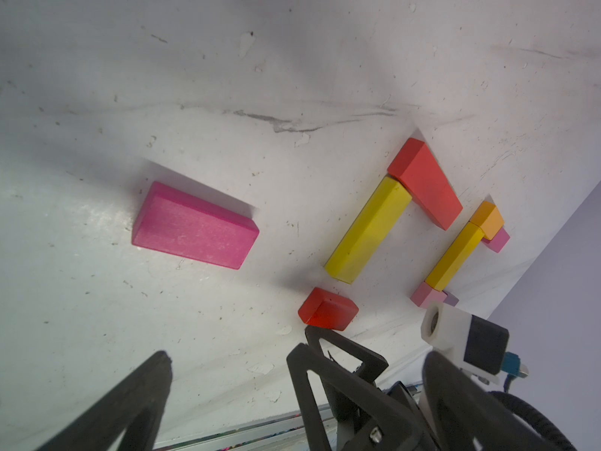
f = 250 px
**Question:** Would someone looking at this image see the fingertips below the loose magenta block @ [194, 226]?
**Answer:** Yes.

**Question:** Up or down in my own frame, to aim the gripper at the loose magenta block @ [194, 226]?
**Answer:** Up.

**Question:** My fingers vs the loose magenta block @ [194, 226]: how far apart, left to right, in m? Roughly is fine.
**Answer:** Left by 0.05 metres.

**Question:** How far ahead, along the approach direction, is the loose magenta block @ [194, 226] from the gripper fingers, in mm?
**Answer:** 55 millimetres.

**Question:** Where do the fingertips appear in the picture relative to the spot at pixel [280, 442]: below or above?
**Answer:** Above.

